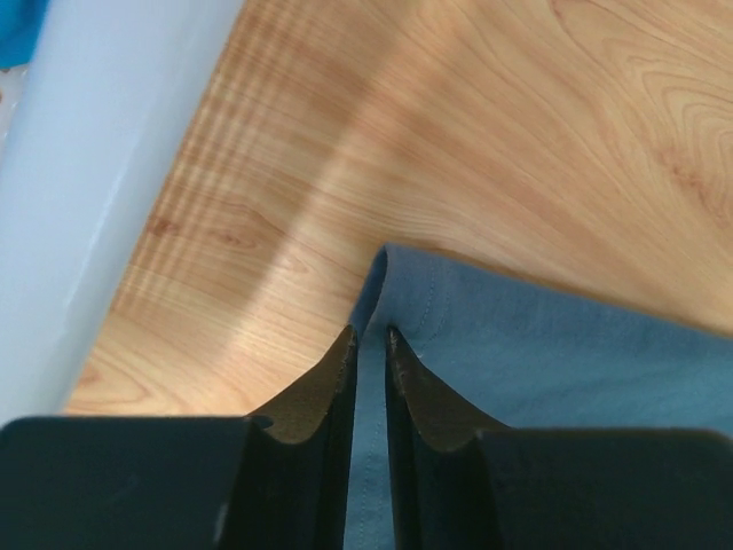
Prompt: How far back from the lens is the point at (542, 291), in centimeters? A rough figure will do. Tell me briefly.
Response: Its depth is about 16 cm.

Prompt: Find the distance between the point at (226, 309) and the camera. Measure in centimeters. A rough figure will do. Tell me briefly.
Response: Looks like 16 cm.

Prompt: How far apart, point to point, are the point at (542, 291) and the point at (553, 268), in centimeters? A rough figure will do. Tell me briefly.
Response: Roughly 1 cm in a straight line.

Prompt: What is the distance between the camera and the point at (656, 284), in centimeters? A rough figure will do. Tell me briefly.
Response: Approximately 16 cm.

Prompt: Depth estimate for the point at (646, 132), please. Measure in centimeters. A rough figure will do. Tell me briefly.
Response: 14 cm, roughly.

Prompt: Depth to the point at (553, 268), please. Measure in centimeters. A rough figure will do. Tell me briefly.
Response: It's about 15 cm away.

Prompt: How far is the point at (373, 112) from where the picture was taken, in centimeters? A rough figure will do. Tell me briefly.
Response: Roughly 14 cm.

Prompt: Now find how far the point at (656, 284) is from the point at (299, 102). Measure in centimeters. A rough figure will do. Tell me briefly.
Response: I'd say 14 cm.

